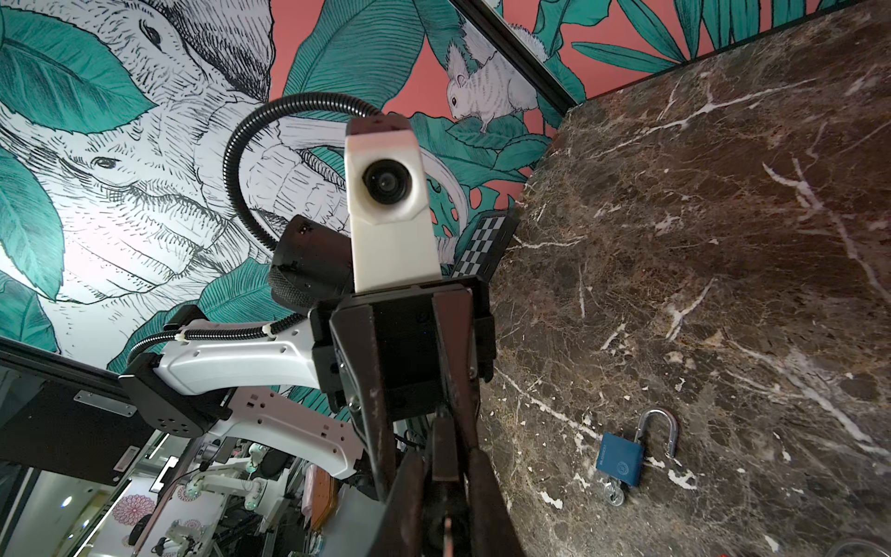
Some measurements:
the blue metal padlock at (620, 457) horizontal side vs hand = right
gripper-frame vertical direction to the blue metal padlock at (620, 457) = down
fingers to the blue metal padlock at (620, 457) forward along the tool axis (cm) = 13
